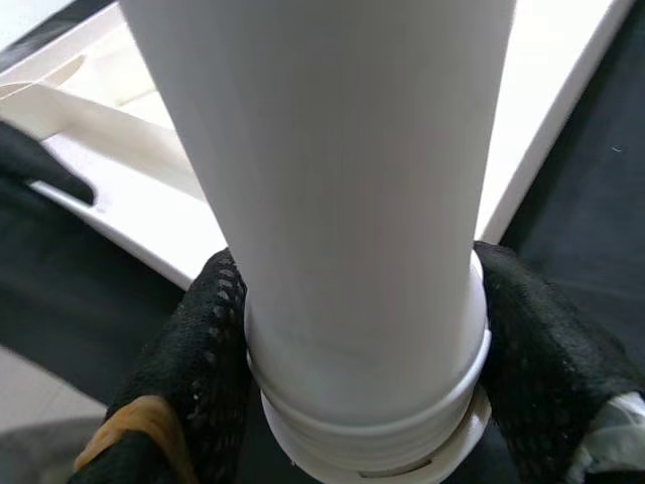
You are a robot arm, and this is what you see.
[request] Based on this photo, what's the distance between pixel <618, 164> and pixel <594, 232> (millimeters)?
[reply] It comes to 37 millimeters.
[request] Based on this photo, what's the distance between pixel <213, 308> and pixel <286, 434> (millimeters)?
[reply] It comes to 27 millimeters.
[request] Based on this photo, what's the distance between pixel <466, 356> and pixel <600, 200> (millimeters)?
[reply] It comes to 134 millimeters.
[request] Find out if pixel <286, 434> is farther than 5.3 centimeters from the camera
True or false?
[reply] True
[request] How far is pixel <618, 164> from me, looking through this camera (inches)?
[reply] Maybe 6.6 inches.
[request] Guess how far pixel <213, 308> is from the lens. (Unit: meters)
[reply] The depth is 0.067 meters.
